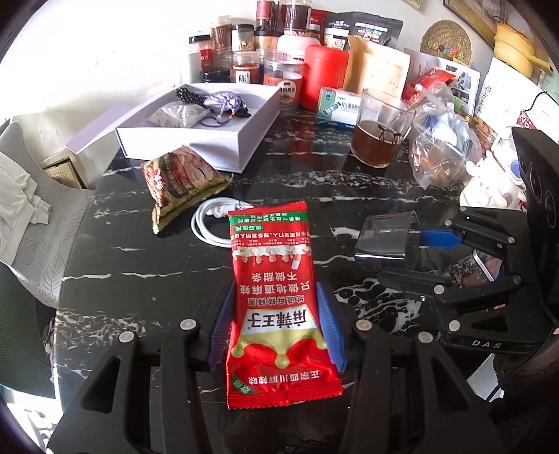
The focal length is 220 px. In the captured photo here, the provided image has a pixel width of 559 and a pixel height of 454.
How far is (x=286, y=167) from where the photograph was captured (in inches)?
11.60

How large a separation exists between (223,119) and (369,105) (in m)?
0.26

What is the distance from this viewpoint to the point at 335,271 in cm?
20.1

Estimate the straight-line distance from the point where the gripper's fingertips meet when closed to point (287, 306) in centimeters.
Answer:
2.0

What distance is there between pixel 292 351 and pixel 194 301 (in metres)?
0.11

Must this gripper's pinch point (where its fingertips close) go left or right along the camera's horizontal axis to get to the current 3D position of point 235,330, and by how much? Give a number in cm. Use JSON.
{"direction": "left", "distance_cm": 2.3}

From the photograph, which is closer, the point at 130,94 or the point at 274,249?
the point at 274,249

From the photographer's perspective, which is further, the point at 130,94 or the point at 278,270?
the point at 130,94

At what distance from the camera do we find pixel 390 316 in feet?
0.57

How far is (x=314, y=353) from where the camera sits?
0.319 ft

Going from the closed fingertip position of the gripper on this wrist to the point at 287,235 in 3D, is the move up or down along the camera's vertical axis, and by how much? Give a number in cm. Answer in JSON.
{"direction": "up", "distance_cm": 2.9}

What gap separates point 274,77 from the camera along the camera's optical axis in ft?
1.21

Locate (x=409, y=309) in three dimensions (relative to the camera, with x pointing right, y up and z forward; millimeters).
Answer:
(133, -84, 176)

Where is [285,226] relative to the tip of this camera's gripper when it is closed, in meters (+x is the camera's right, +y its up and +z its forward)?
(0.005, 0.035, 0.013)

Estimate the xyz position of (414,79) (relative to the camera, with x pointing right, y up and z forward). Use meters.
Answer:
(0.357, 0.382, 0.375)

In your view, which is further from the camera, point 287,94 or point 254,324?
point 287,94

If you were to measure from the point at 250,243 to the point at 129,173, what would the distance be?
274mm

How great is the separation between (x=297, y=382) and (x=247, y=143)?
0.891 ft

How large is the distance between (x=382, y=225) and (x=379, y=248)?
0.02m

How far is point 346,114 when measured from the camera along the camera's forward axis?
1.225ft

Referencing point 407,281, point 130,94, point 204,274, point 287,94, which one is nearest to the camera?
point 407,281

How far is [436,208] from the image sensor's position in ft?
0.90

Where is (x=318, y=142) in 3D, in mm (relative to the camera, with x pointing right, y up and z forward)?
(70, 144, 346)

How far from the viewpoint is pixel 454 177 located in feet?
0.90

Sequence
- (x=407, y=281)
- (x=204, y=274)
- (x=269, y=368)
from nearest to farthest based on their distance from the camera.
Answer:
(x=269, y=368), (x=407, y=281), (x=204, y=274)

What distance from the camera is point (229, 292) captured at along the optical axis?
0.11m

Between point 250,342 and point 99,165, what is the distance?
41.4 centimetres
